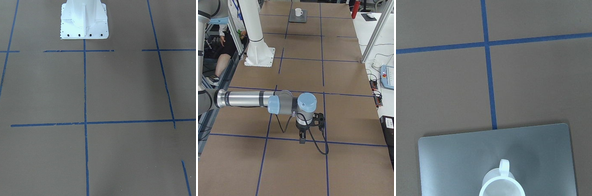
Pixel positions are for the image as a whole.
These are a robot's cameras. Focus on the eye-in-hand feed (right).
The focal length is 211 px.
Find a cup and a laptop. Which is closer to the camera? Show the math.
Cup: at (501, 184), depth ~ 35.5 cm
Laptop: at (450, 161), depth ~ 40.0 cm
Depths: 35.5 < 40.0
Closer to the camera: cup
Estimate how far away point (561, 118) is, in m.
0.417
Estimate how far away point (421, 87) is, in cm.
41.6
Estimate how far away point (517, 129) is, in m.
0.410
